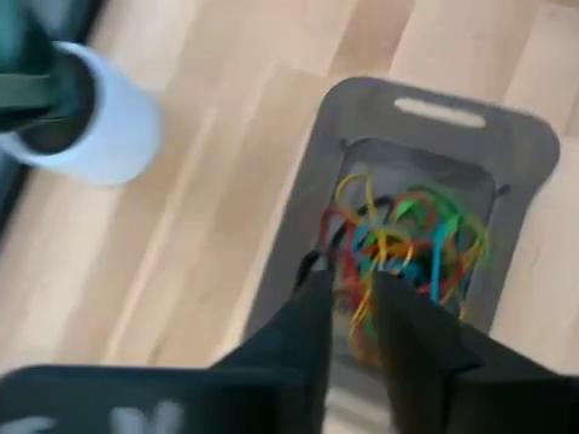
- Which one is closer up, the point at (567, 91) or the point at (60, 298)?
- the point at (567, 91)
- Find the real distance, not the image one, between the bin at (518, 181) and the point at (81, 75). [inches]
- roughly 12.6 inches
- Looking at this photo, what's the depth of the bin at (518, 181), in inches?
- roughly 10.1 inches
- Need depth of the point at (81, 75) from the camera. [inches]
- roughly 11.5 inches
